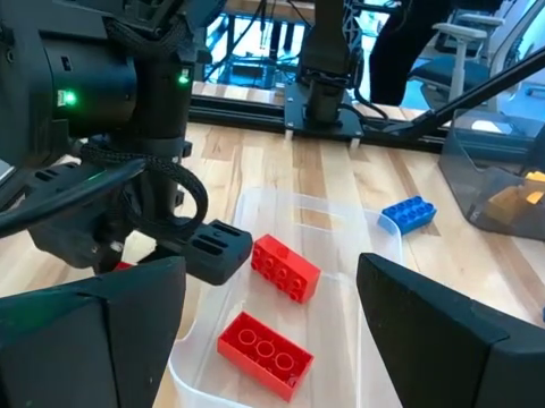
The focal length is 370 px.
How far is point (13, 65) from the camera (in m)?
0.164
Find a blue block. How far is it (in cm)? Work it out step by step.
Pixel: (411, 213)
Edges: (404, 201), (417, 228)
Size in the image = √((417 − 404)² + (228 − 201)²) = 30 px
Real size ≈ 3.6 cm
Depth = focal length × real size / size in the image = 370 × 3.6 / 30 = 44.4 cm
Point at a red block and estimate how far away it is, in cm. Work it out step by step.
Pixel: (260, 351)
Edges: (225, 329), (301, 379)
Size in the image = √((301 − 225)² + (379 − 329)²) = 91 px
Real size ≈ 6.5 cm
Depth = focal length × real size / size in the image = 370 × 6.5 / 91 = 26.4 cm
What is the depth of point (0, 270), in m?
0.334
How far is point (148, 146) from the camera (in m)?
0.235
